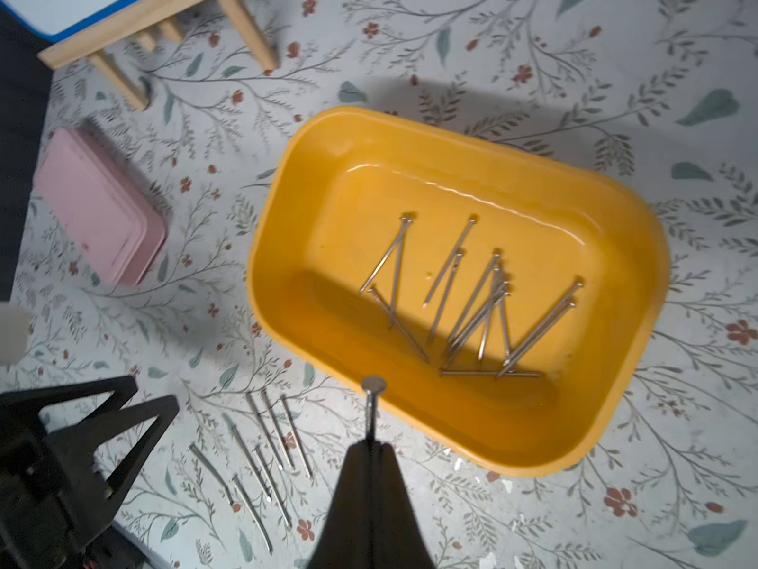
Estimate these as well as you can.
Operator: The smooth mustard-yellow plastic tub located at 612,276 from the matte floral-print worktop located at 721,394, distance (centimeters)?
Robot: 9.4 centimeters
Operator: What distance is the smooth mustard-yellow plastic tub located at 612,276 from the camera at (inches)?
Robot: 8.3 inches
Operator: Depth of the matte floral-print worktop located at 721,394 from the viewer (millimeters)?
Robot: 202 millimeters
